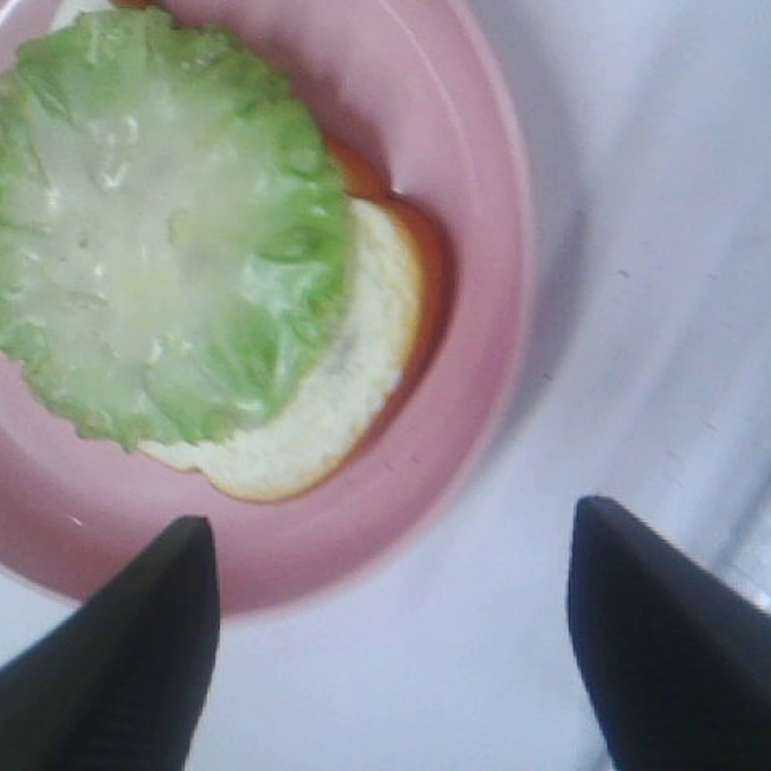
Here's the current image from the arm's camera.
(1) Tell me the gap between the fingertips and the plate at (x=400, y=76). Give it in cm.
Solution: About 12.9 centimetres.
